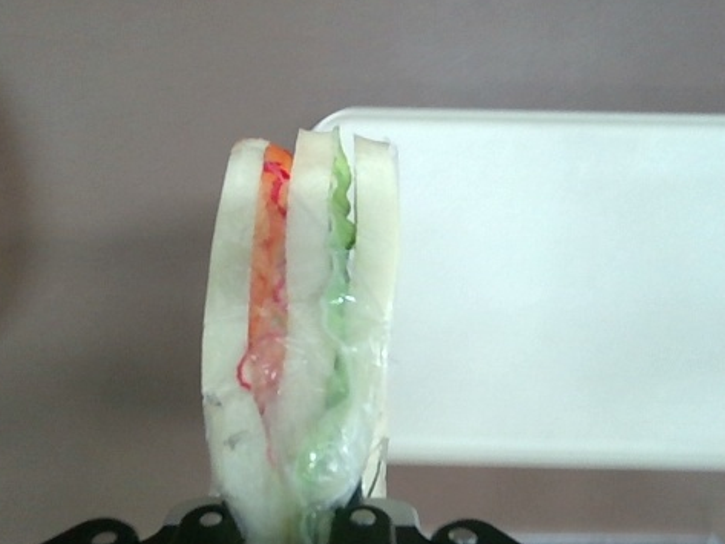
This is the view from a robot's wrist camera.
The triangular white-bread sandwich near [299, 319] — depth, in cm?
13.5 cm
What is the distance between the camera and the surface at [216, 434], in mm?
126 mm
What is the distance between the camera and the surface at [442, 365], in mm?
451 mm
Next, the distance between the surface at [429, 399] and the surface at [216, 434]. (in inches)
13.7 in
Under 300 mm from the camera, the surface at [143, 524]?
no
